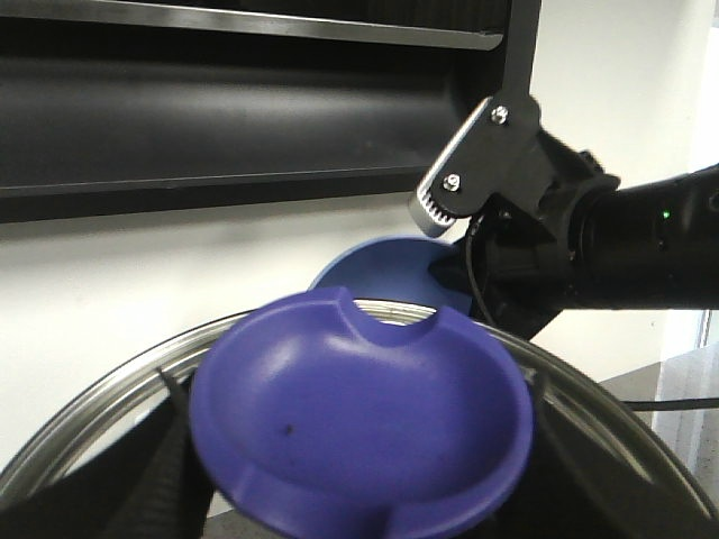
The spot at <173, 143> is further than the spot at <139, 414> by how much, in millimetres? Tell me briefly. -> by 223 mm
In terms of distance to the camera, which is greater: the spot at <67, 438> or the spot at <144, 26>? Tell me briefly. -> I'd go with the spot at <144, 26>.
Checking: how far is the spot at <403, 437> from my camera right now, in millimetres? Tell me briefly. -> Depth: 88 mm.
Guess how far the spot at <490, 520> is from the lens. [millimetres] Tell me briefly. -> It's about 85 mm away.
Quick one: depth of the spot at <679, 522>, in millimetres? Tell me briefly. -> About 61 mm from the camera.
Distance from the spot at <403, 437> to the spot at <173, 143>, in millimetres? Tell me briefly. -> I get 335 mm.
